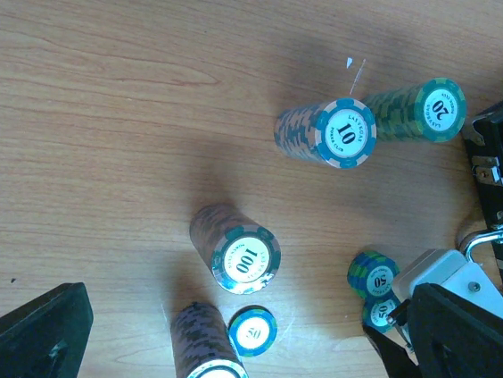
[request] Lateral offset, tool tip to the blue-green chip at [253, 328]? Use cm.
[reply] right by 0.3
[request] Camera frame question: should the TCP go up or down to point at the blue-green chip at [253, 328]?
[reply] down
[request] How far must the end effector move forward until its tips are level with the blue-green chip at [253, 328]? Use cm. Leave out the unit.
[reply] 12.2
